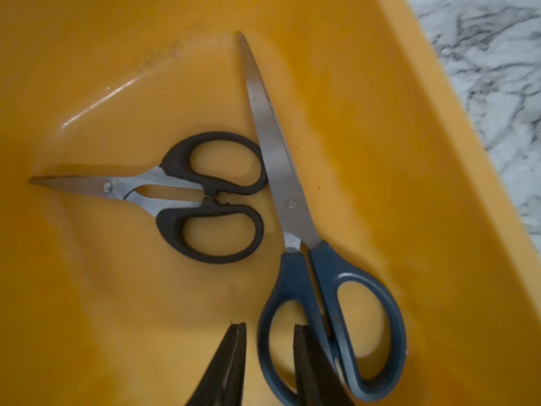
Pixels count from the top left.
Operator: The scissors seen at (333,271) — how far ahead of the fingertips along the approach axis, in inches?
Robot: roughly 0.8 inches
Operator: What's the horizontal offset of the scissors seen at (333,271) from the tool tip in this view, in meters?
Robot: 0.031 meters to the right
